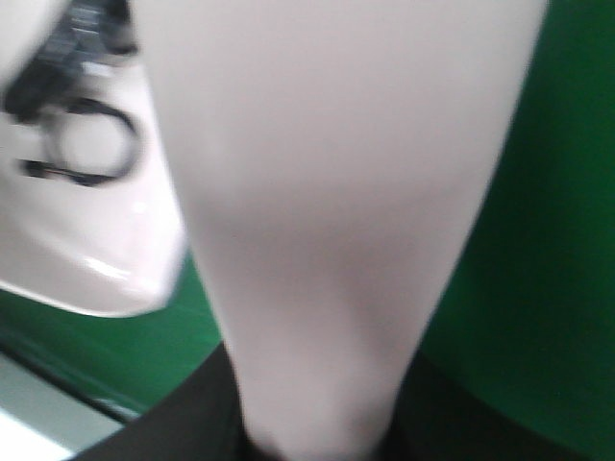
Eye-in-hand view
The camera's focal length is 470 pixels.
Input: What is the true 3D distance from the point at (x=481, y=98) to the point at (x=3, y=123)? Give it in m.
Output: About 0.288 meters.
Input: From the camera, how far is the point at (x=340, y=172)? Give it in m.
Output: 0.063 meters, roughly.
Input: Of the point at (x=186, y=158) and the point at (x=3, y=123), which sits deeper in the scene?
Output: Looks like the point at (x=3, y=123).
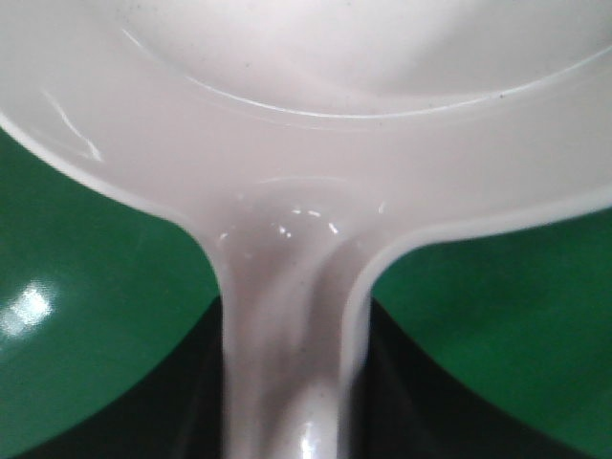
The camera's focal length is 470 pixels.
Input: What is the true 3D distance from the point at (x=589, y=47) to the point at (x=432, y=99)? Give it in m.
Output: About 0.038 meters.
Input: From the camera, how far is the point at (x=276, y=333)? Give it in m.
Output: 0.107 meters, roughly.
